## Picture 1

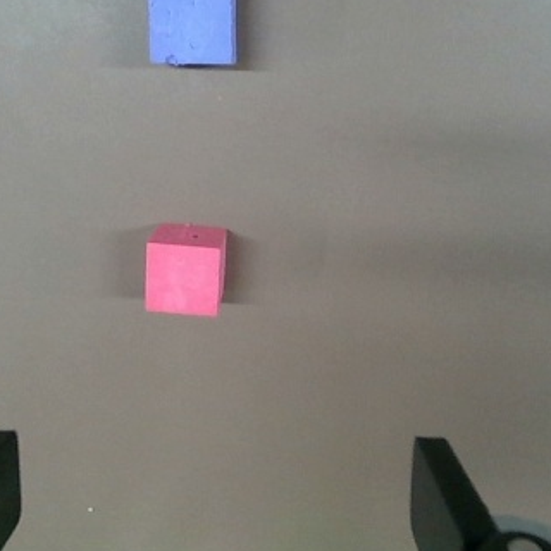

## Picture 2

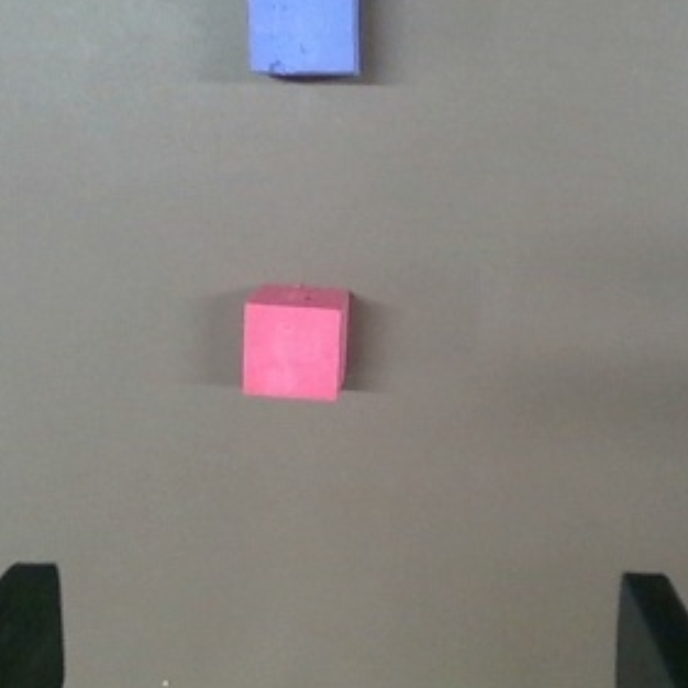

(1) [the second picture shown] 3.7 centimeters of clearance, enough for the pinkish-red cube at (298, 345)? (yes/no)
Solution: no
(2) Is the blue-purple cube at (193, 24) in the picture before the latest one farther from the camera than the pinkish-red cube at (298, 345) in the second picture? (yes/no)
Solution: no
